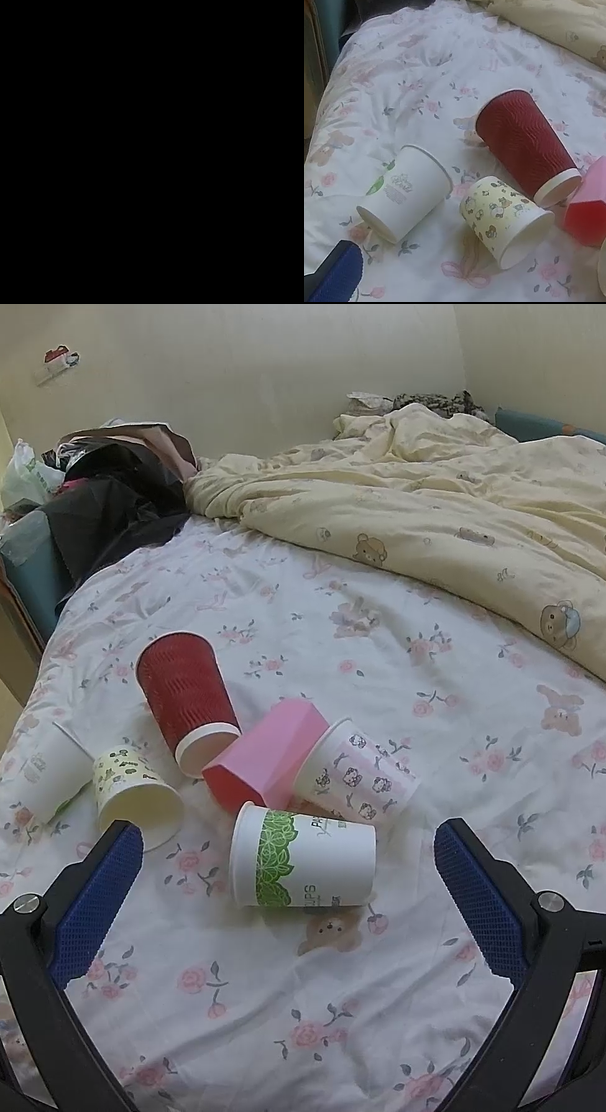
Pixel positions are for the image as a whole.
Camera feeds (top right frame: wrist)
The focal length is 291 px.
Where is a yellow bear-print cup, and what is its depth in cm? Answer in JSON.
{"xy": [504, 222], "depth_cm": 24.0}
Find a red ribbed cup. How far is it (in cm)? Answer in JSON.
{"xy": [523, 144], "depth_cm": 31.4}
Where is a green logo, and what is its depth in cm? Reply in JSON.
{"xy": [376, 185], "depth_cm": 25.7}
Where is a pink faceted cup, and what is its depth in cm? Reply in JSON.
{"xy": [596, 206], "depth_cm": 26.5}
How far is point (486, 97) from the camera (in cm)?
45.9
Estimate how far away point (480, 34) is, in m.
0.614
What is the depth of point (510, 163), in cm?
32.6
